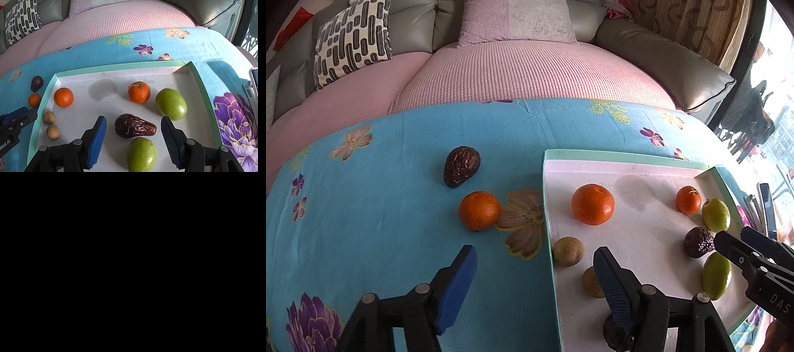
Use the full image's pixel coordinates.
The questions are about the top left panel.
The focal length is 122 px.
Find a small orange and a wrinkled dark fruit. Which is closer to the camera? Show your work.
Small orange: pixel (139, 92), depth ~ 18.1 cm
Wrinkled dark fruit: pixel (134, 126), depth ~ 14.9 cm
Comparison: 14.9 < 18.1
Answer: wrinkled dark fruit
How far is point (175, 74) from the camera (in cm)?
23.1
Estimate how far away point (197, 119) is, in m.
0.170
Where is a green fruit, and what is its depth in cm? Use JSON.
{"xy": [141, 157], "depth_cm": 11.9}
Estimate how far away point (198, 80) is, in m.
0.190
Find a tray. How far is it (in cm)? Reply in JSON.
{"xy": [193, 96], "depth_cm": 19.5}
